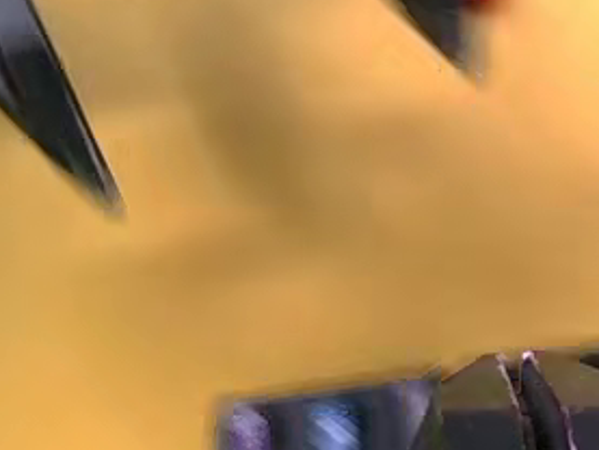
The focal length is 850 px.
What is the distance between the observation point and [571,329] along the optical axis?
0.645ft

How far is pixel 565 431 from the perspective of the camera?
7.0cm

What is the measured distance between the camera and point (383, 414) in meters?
0.15

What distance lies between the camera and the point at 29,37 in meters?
0.18
